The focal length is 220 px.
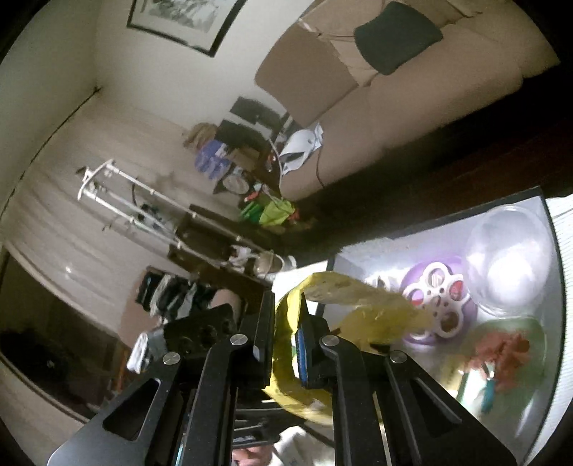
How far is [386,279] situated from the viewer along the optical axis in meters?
0.339

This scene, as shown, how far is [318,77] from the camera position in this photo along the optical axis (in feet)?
3.208

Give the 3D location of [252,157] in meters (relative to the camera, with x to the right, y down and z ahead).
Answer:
(-0.246, -0.668, 1.756)

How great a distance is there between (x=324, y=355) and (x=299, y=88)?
1.402 meters

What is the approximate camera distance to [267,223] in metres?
1.530

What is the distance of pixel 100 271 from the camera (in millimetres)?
1275

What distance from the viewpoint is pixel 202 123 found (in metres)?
1.744

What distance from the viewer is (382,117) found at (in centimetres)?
63.8

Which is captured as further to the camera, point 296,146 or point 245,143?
point 245,143

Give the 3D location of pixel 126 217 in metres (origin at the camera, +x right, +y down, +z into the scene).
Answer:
(-0.888, -0.116, 1.034)

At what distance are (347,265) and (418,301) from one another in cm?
13.9

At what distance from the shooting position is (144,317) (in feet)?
4.223

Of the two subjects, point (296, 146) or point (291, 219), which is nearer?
point (296, 146)

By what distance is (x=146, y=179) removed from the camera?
1609mm

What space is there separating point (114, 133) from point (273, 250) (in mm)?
1892

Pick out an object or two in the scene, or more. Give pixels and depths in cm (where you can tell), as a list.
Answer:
- purple ring-shaped holder (438, 303)
- container (438, 220): 21.2 cm
- clear dome (508, 265)

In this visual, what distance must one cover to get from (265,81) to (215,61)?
48.5 centimetres
